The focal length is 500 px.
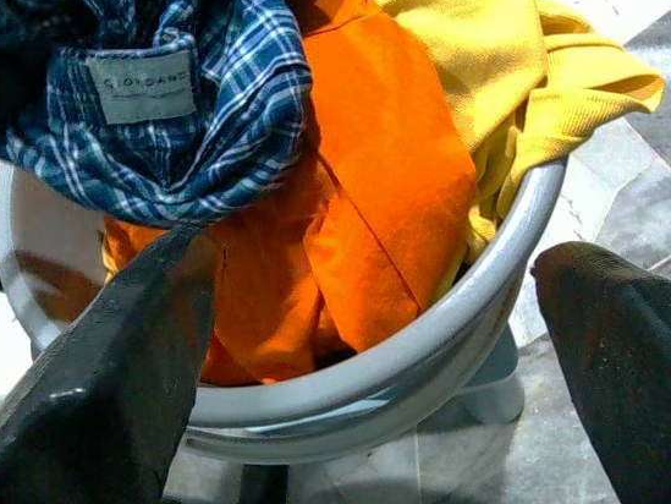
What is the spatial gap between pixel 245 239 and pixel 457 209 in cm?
10.6

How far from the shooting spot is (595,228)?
765 millimetres

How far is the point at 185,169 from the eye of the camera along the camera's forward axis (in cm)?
20.8

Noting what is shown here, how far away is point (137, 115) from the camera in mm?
197

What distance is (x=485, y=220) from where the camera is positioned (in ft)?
0.797

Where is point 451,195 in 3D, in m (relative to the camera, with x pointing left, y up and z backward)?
(-0.052, 0.025, -0.218)

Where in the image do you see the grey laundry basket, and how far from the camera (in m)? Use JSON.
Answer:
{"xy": [435, 359], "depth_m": 0.207}

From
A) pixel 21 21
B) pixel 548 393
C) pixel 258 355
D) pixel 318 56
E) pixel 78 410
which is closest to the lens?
pixel 78 410

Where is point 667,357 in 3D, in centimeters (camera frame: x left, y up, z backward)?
(-4.3, -1.4, -6.3)

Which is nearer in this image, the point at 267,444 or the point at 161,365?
the point at 161,365

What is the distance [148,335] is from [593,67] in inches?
9.28

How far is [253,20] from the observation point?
20.6 centimetres

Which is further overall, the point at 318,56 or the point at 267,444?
the point at 267,444

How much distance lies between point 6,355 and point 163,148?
100.1 cm

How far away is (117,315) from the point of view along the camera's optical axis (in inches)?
2.64

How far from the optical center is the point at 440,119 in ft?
0.731

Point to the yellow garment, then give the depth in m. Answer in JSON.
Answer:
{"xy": [498, 54], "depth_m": 0.226}

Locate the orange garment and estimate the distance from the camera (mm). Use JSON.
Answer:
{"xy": [375, 202], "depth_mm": 213}

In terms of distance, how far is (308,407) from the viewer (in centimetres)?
20.7

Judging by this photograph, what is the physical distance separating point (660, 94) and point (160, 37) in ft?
0.714
